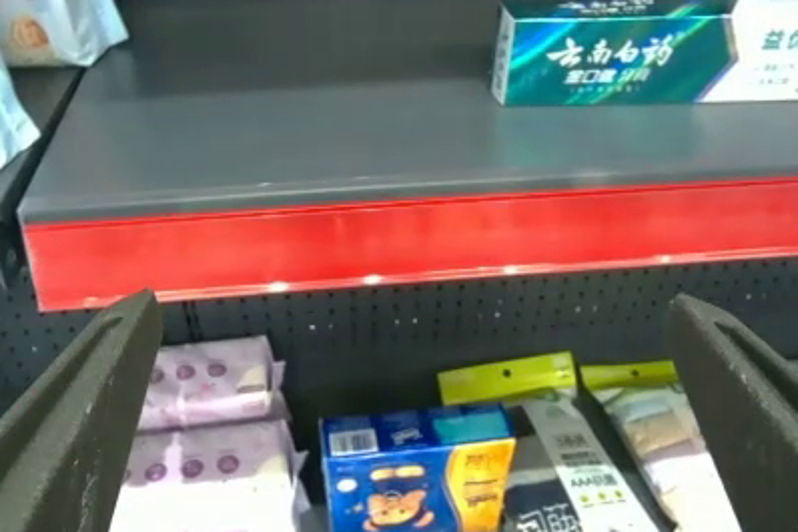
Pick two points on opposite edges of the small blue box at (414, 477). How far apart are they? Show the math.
Real size ≈ 15.9 cm
Endpoints: (324, 486), (508, 468)
Size in pixels = √((508 - 324)² + (486 - 468)²) = 185 px
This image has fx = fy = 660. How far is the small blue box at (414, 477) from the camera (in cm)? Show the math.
Depth = focal length × real size / size in pixels = 660 × 15.9 / 185 = 56.7 cm
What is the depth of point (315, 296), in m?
0.732
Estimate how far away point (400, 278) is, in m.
0.326
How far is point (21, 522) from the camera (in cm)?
7.9
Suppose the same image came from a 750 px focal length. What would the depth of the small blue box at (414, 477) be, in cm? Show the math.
Depth = focal length × real size / size in pixels = 750 × 15.9 / 185 = 64.5 cm
